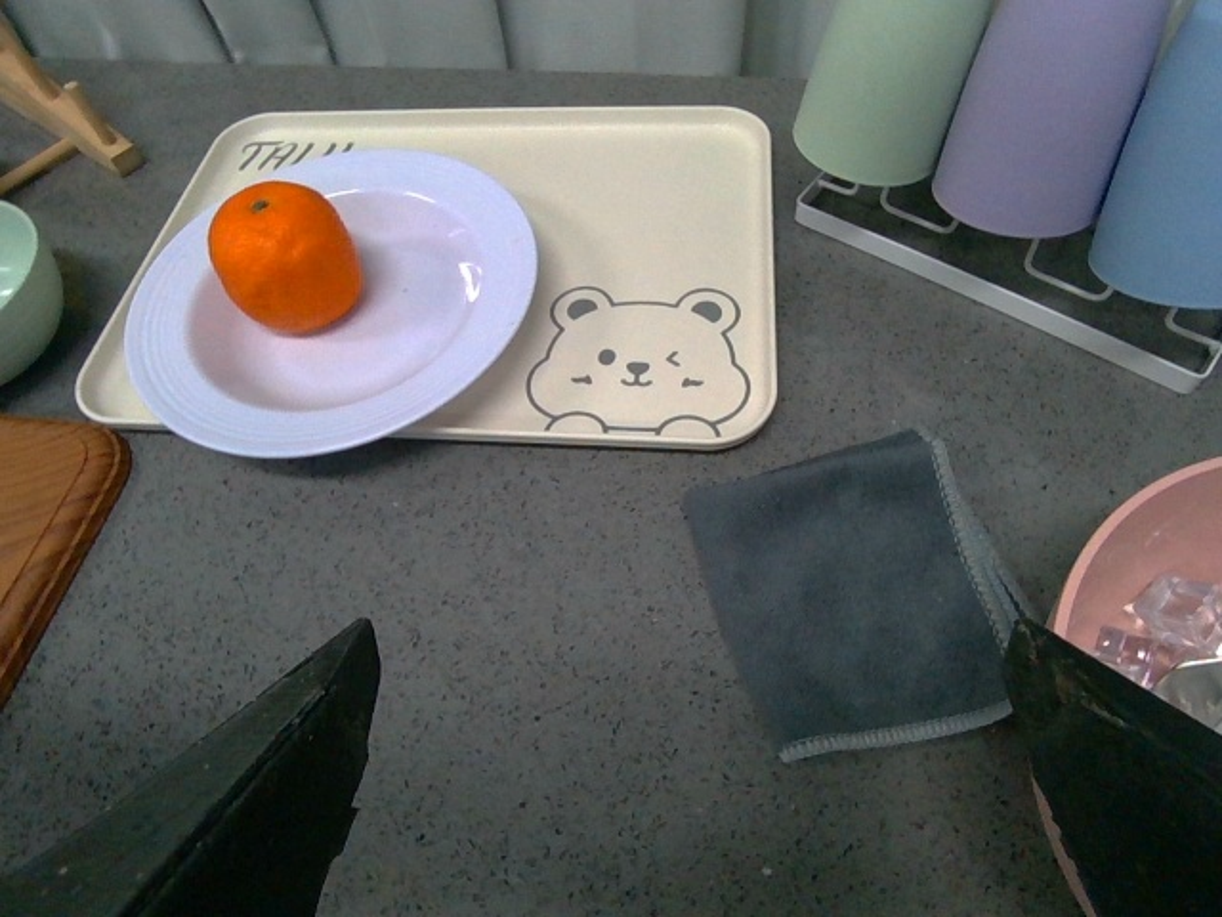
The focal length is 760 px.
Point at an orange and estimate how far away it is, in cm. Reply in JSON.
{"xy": [287, 262], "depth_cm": 37.6}
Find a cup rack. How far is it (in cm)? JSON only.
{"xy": [1041, 285], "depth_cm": 39.8}
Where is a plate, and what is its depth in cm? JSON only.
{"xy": [443, 237], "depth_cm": 44.3}
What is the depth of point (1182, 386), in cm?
36.5
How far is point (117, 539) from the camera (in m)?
0.37
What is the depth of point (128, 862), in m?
0.06
